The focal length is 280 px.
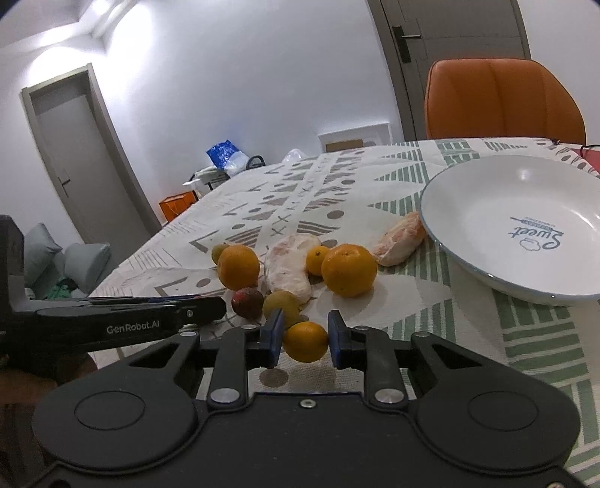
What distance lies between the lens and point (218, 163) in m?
1.859

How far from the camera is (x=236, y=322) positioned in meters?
0.216

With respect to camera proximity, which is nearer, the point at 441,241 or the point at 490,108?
the point at 441,241

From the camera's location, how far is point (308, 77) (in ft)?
4.926

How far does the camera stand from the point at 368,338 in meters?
0.091

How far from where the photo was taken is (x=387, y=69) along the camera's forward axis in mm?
1320

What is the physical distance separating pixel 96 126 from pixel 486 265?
305.8 cm

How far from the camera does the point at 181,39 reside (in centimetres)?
151.6

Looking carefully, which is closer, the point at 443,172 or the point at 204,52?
the point at 443,172

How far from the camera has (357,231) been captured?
268 millimetres

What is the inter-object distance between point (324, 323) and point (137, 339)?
0.121 m

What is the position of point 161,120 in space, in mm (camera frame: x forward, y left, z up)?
(2020, 1276, 1106)

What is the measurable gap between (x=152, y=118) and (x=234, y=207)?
7.618 feet

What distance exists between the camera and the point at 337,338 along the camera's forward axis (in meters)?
0.098

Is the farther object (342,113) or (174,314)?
(342,113)

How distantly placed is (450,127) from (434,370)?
659 mm

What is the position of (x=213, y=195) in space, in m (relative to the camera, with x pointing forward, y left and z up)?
(0.548, 0.194, 0.108)
